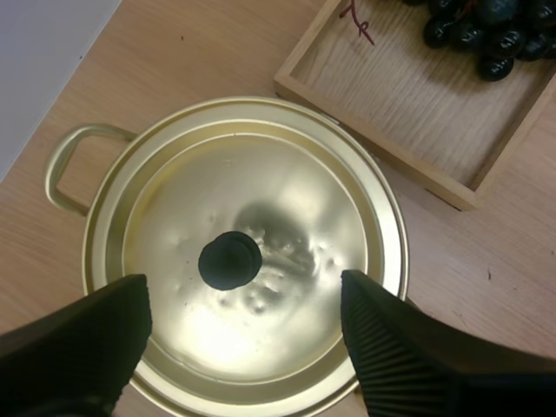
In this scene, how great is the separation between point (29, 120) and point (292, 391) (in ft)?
0.907

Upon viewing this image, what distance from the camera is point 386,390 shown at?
79 millimetres

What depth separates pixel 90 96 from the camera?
26.4 centimetres

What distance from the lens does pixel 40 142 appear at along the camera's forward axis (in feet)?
0.869

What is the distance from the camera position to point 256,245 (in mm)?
171

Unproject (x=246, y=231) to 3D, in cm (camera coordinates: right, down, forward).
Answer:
(-2.0, 1.3, 17.6)

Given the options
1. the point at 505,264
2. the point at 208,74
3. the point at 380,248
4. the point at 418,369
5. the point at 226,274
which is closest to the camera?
the point at 418,369

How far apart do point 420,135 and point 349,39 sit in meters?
0.086

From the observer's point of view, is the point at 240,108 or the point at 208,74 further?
the point at 208,74

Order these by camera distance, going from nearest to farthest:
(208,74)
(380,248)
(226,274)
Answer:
1. (226,274)
2. (380,248)
3. (208,74)

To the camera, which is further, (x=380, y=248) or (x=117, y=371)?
(x=380, y=248)

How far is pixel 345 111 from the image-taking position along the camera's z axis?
8.91 inches

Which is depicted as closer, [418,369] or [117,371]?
[418,369]

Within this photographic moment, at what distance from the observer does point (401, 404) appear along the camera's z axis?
0.234 feet

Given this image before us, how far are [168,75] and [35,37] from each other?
0.377 feet

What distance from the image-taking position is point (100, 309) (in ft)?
0.288

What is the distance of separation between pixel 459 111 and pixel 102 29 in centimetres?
27.9

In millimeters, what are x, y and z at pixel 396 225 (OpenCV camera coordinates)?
(57, 9, 170)

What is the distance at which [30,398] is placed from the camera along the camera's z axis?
64 millimetres

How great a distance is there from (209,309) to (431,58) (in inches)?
8.78

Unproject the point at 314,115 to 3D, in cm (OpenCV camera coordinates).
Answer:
(1.6, -4.8, 17.4)

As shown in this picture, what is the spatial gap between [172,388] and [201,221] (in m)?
0.089

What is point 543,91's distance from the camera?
216mm
